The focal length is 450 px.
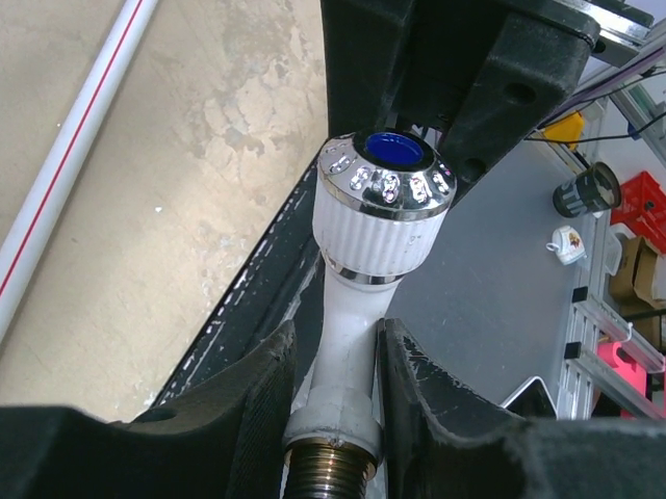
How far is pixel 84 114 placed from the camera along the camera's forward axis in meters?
0.42

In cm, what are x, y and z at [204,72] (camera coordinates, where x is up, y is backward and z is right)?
(19.9, -51.3, -14.2)

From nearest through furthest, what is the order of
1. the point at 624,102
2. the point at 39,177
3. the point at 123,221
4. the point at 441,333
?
the point at 39,177 < the point at 123,221 < the point at 441,333 < the point at 624,102

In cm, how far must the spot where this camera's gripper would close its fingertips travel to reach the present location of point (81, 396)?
31.4

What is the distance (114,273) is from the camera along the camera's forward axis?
1.335 ft

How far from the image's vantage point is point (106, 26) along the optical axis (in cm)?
47.0

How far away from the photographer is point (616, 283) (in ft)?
7.68

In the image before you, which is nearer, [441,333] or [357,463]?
[357,463]

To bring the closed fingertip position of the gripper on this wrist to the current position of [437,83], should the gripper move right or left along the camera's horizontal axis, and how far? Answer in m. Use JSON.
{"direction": "right", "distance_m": 0.024}

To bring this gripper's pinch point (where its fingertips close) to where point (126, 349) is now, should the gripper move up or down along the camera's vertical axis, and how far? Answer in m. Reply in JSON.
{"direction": "down", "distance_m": 0.059}

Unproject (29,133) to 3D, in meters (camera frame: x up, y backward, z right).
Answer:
(0.100, -0.406, -0.261)

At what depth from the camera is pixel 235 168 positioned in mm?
498

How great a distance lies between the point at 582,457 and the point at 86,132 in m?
0.47

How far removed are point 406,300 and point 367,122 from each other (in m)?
0.45

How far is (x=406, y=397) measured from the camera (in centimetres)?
8.4

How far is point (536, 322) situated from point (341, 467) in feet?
2.17

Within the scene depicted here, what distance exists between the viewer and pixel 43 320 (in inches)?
14.62

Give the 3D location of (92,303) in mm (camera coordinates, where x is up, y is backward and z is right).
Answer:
(-45, -392, -202)

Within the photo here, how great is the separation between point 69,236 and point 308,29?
411 millimetres

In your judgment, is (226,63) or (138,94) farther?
(226,63)

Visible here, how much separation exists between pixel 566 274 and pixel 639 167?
2.40 metres

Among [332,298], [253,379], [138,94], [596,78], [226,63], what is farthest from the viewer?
[596,78]

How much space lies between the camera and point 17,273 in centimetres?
35.0

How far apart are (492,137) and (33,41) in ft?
1.54

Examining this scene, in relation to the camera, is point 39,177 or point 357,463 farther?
point 39,177

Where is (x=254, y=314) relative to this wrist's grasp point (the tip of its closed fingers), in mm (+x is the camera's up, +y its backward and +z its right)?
(-39, -309, -82)

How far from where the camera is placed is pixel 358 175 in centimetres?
11.1
